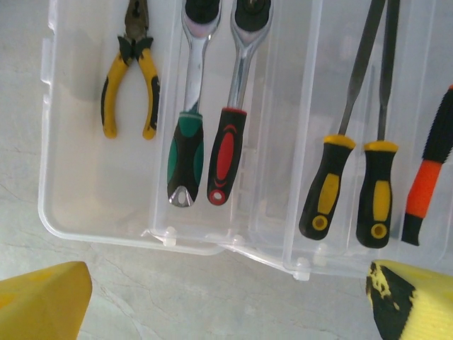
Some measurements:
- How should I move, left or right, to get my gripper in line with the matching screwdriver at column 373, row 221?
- right
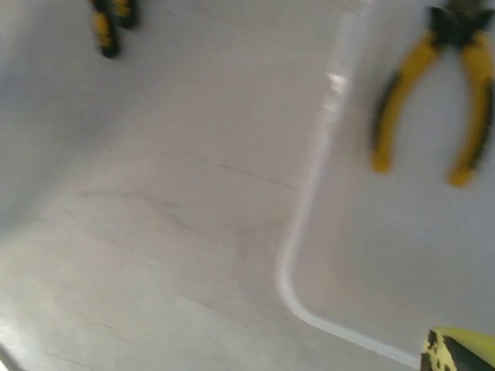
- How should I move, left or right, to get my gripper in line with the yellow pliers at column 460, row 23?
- right
